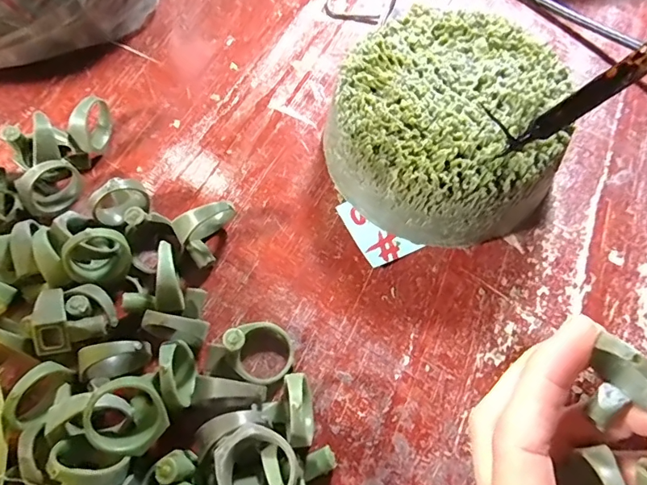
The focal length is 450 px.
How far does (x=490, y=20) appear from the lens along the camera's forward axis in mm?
209

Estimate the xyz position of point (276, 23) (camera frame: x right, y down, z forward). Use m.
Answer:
(-0.028, -0.131, 0.270)

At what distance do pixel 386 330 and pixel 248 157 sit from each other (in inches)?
4.43

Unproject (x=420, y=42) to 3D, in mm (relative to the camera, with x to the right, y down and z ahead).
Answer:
(44, -91, 205)

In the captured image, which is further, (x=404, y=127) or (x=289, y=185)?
(x=289, y=185)

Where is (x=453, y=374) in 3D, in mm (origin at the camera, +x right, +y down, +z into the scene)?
(54, 55, 188)

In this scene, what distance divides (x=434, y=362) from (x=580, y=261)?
0.274ft

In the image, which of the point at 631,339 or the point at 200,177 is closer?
the point at 631,339

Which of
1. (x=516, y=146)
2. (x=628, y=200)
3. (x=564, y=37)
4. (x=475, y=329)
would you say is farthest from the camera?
(x=564, y=37)

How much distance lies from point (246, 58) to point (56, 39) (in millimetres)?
100

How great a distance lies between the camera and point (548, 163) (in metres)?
0.181

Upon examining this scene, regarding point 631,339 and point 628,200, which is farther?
point 628,200

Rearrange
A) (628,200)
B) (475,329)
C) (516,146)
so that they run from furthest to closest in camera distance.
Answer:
1. (628,200)
2. (475,329)
3. (516,146)

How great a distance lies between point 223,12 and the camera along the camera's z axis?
27.6 centimetres

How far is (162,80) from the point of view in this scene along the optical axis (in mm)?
256

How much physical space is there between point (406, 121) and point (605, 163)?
0.380 feet

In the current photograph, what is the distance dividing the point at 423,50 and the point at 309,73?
7.5cm

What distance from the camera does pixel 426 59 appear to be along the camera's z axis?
19.9 centimetres

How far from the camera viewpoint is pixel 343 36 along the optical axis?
10.41 inches

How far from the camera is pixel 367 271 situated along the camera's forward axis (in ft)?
0.680

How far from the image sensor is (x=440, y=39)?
205mm

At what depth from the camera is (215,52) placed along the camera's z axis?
0.263 metres

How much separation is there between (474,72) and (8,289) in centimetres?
21.5
